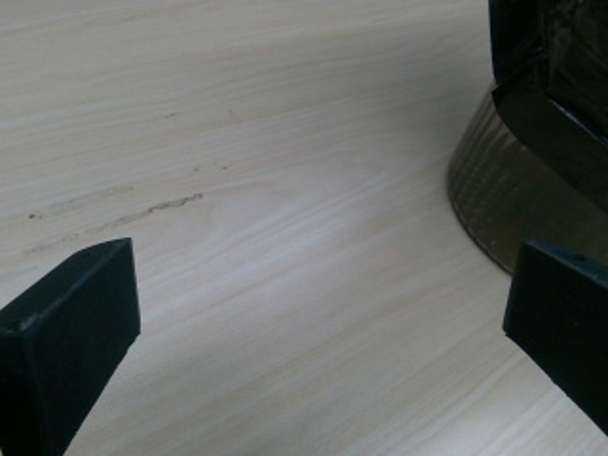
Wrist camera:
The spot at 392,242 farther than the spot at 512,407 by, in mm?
52mm.
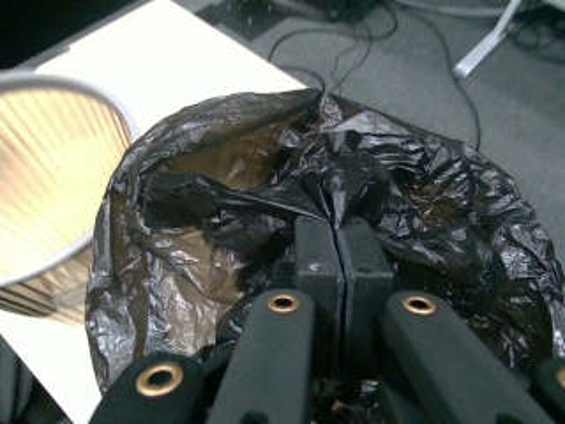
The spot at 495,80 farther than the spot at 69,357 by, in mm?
1263mm.
